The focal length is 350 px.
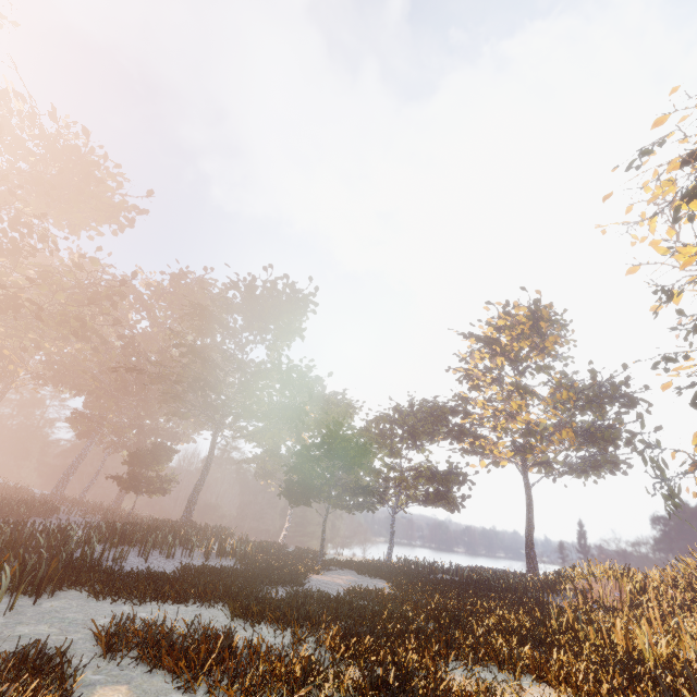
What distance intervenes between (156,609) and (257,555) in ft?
42.5

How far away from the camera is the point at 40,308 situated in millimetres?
29453

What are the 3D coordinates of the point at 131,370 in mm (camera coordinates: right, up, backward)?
(-20671, -2124, -33156)

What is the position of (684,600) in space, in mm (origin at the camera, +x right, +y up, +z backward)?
(18453, -13847, -19141)

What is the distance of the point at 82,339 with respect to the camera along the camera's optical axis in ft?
118

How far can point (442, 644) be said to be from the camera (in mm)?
8625

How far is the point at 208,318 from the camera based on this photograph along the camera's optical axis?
37.1 meters

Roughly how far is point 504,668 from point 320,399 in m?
34.3

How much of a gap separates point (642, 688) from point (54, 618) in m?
13.0

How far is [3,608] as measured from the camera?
8273mm

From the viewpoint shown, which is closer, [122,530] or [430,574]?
[122,530]

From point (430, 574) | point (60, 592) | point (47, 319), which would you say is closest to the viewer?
point (60, 592)

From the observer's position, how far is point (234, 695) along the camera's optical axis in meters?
5.25

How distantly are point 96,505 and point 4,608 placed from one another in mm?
42893

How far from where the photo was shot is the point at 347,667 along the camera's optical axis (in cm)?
736

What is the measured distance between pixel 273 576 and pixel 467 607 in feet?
26.3

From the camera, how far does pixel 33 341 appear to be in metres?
36.9

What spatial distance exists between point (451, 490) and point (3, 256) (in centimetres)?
4650

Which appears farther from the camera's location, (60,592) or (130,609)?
(60,592)

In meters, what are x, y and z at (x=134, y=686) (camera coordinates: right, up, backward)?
(-3.33, -5.26, -5.42)

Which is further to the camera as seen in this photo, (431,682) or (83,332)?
(83,332)

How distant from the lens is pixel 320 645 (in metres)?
8.30

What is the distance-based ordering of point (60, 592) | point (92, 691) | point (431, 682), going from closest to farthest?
point (92, 691)
point (431, 682)
point (60, 592)
